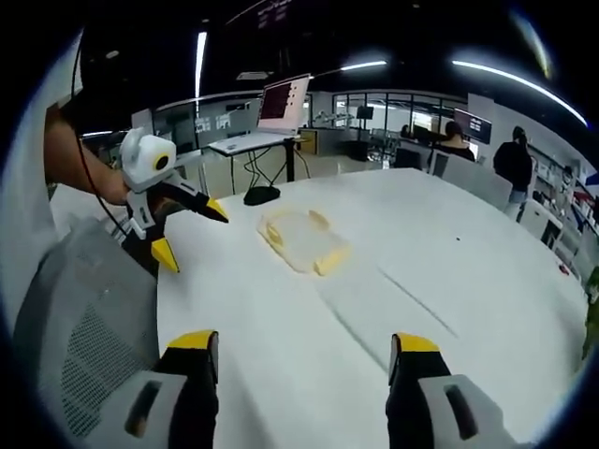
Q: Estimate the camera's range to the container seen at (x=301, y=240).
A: approx. 35.7 cm
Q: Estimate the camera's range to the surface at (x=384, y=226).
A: approx. 40.1 cm
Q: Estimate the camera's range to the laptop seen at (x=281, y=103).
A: approx. 62.6 cm
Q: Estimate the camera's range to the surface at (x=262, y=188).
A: approx. 51.4 cm
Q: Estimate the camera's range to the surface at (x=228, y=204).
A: approx. 50.5 cm
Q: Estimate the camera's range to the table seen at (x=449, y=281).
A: approx. 25.9 cm
